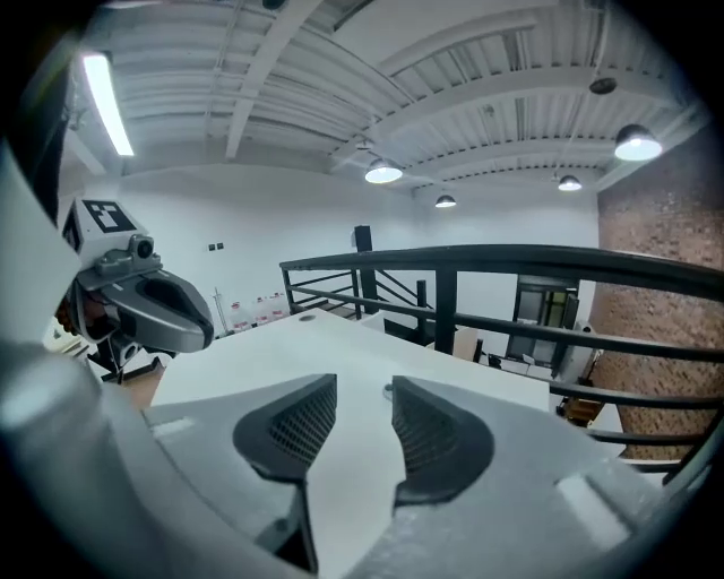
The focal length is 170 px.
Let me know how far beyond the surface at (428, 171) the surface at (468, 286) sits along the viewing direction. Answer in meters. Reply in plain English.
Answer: The surface at (468, 286) is 1.23 meters farther back.
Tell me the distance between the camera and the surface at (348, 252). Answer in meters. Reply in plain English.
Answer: The camera is 3.37 meters from the surface at (348, 252).
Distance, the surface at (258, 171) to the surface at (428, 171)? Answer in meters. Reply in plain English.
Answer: Just about 3.39 meters.
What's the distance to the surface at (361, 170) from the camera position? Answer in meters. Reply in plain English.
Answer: Around 3.35 meters.
